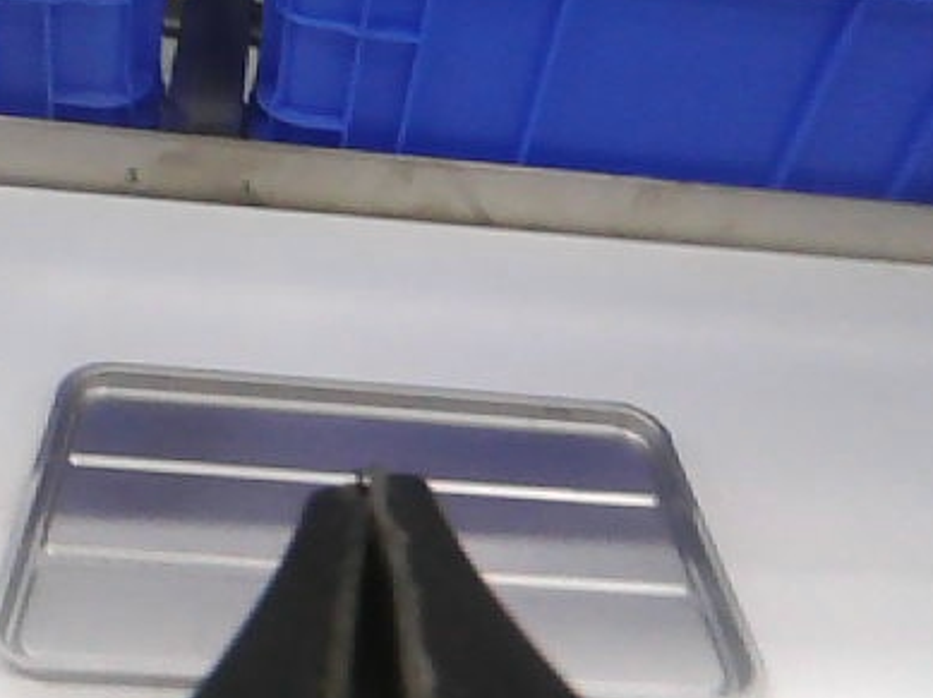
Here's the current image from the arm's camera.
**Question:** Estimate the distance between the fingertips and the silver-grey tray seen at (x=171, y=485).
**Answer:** 312 mm

